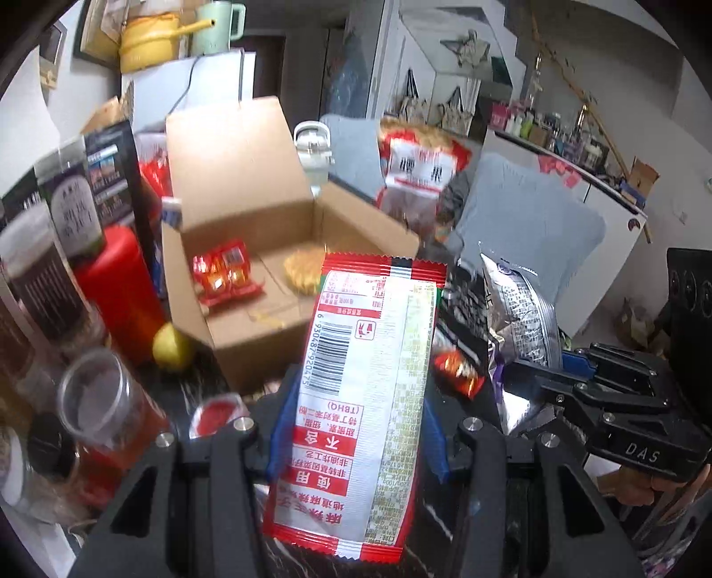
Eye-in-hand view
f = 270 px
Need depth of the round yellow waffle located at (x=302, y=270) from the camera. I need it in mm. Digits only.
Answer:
387
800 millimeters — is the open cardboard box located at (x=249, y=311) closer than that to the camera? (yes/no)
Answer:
yes
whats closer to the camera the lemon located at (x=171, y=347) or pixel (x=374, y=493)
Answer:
pixel (x=374, y=493)
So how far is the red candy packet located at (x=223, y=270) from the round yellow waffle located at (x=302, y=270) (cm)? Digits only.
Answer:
11.6
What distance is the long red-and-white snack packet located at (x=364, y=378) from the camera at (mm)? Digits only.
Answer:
103
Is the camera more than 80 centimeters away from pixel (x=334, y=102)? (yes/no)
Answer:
yes
